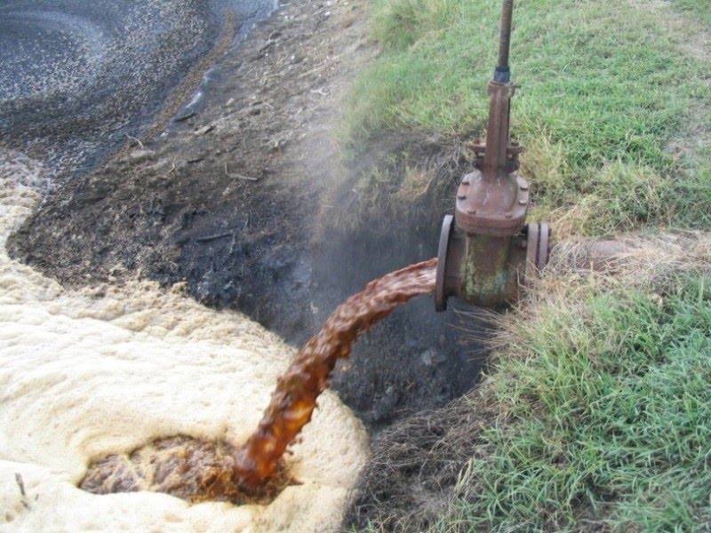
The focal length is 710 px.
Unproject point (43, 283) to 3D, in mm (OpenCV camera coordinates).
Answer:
(-2052, 114, 4664)

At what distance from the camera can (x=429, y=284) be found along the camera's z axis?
3.34 m

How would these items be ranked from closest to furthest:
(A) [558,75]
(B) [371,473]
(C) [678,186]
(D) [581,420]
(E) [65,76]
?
(D) [581,420]
(B) [371,473]
(C) [678,186]
(A) [558,75]
(E) [65,76]

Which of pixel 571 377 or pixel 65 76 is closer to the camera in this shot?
pixel 571 377

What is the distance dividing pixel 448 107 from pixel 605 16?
4.99 feet

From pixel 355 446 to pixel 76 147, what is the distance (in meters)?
4.06

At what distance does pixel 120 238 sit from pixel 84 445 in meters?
1.97

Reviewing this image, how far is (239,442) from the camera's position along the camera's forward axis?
3.57 m

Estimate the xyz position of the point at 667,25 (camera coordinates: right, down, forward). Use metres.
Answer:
(2.13, -1.64, 4.84)

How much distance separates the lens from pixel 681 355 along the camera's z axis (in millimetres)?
2570

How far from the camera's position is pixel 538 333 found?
9.45ft

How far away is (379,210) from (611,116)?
1436 mm

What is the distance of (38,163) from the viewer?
19.7 ft

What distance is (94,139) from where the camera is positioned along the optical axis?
6348 mm

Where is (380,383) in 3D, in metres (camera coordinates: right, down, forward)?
(0.14, 0.66, 3.98)

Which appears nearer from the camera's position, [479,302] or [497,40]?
[479,302]

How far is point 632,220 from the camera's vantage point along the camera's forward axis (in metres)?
3.51

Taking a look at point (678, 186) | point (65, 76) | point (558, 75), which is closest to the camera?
point (678, 186)

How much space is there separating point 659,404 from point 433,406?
1443mm

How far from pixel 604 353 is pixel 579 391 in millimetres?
199

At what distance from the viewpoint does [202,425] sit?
363cm

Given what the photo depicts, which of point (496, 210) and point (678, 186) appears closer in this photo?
point (496, 210)

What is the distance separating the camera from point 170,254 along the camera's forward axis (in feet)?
16.0
